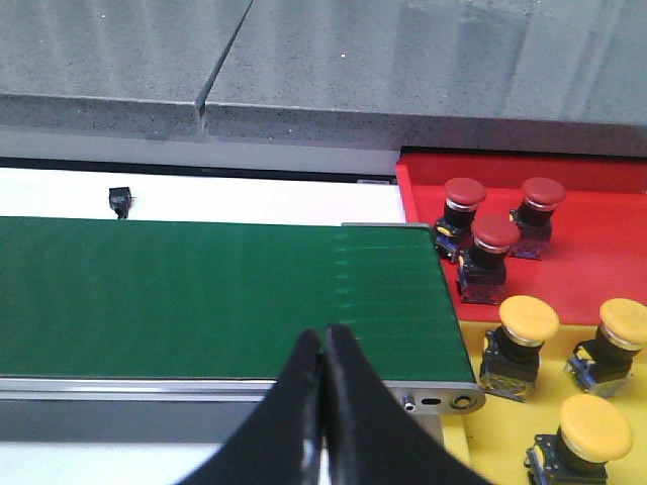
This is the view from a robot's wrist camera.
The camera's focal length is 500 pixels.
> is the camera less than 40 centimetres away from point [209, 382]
Yep
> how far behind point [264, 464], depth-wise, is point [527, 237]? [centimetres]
41.1 centimetres
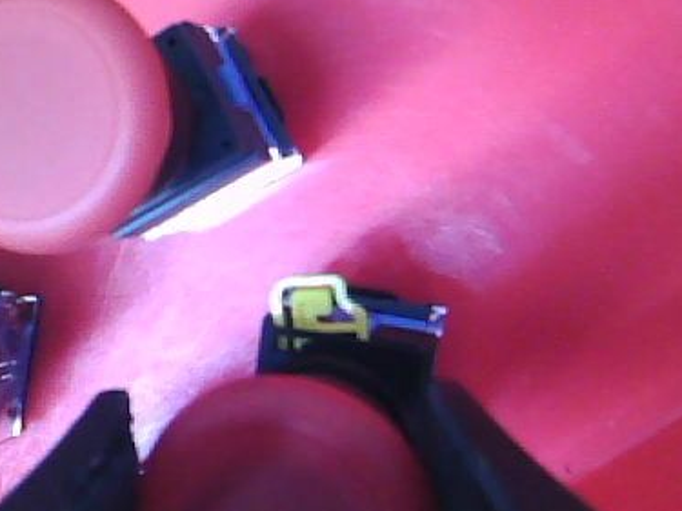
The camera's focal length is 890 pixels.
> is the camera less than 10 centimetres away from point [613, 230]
Nope
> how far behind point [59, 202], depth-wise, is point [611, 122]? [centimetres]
5.9 centimetres
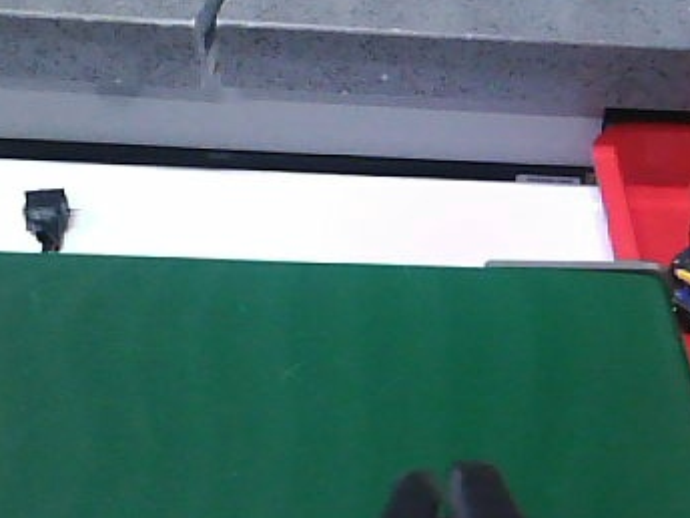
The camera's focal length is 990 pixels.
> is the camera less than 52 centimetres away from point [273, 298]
Yep
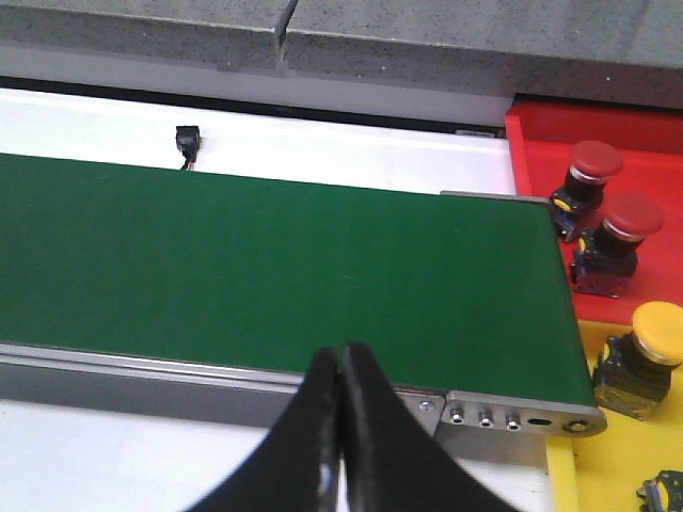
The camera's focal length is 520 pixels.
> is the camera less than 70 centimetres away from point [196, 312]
Yep
